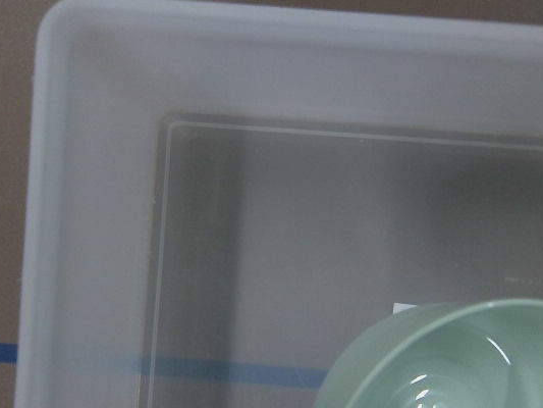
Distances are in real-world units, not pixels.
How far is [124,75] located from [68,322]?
0.323 feet

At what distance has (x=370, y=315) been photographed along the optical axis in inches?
9.46

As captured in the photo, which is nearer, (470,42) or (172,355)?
(470,42)

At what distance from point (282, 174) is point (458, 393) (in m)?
0.13

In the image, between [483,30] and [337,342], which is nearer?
[483,30]

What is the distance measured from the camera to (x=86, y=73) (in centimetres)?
16.8

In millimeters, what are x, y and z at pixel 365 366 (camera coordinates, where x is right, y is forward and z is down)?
(32, 159, 55)

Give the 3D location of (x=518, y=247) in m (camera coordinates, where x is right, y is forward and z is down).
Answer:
(0.127, 0.241, 0.022)

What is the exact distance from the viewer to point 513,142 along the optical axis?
0.24 m

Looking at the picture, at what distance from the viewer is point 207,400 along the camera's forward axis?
239 mm

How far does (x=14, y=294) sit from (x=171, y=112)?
123mm

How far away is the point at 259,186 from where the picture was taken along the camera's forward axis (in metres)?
0.24

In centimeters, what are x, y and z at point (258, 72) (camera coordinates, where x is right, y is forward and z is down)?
(-0.5, 18.9, -5.2)

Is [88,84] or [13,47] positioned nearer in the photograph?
[88,84]

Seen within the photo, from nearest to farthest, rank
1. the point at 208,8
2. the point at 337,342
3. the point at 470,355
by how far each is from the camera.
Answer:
the point at 208,8 < the point at 470,355 < the point at 337,342

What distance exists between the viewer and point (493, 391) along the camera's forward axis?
0.20 meters

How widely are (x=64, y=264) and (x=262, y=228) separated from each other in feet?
0.34

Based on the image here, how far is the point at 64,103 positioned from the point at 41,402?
99mm

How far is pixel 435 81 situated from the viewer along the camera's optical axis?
0.18 m

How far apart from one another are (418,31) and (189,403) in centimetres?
20.0

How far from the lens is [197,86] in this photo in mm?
214

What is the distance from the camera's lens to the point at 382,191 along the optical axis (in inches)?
9.58

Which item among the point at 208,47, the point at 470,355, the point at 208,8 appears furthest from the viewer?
the point at 470,355
